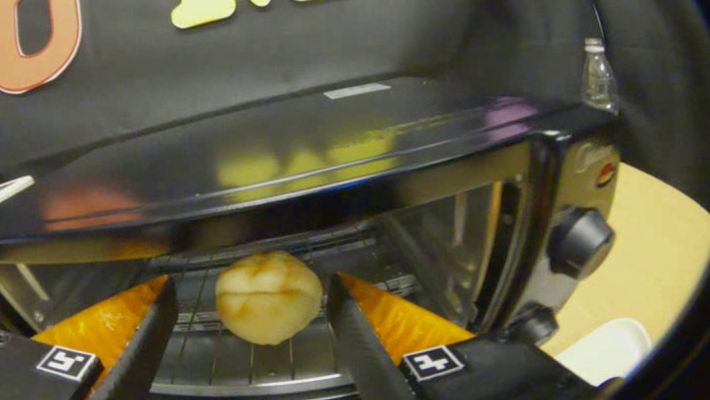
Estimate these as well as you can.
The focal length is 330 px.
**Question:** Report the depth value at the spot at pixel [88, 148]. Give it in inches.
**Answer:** It's roughly 17.7 inches from the lens.

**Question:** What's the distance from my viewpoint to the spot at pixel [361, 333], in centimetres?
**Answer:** 11.1 centimetres, roughly.

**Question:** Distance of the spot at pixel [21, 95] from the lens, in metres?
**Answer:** Looks like 0.358 metres.

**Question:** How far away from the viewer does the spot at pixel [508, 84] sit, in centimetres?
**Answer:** 60.5 centimetres from the camera.

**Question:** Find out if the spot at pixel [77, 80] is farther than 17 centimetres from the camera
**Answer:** yep

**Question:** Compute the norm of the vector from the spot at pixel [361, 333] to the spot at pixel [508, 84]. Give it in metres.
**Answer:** Roughly 0.679 metres in a straight line.

